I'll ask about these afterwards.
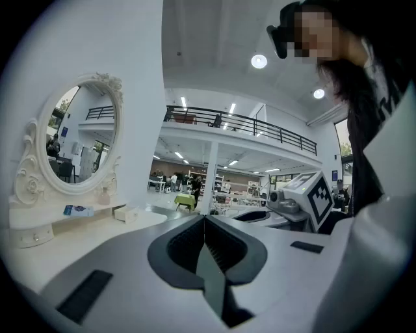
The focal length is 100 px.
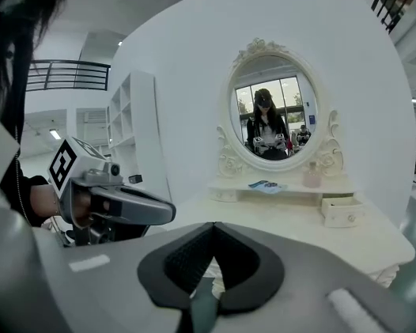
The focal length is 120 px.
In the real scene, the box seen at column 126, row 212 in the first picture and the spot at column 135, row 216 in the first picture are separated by 0.09 m, point to point.
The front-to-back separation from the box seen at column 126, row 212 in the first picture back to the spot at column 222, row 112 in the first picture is 2.94 m.
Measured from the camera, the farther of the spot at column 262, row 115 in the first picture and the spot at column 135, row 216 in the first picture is the spot at column 262, row 115 in the first picture.
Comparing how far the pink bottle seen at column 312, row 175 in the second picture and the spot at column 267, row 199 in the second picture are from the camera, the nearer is the pink bottle seen at column 312, row 175 in the second picture.
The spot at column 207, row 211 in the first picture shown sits 2.78 m from the camera.
